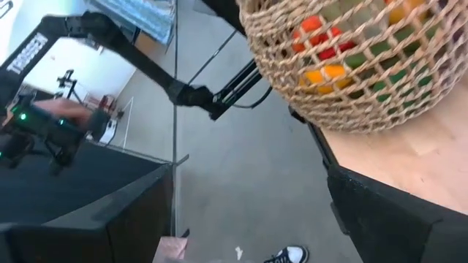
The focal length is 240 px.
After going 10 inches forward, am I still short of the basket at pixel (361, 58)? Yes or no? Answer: no
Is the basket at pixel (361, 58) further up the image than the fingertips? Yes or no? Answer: yes
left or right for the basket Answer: right
